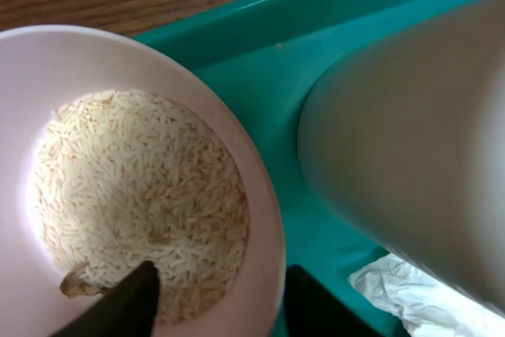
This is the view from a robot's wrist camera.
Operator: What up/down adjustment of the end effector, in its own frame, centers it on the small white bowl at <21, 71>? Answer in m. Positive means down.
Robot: -0.059
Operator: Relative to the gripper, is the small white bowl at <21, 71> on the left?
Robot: Yes.
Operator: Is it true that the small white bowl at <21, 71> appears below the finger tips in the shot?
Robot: No.
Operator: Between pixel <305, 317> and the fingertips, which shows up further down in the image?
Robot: Pixel <305, 317>.
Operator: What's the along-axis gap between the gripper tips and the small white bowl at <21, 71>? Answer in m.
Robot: 0.021
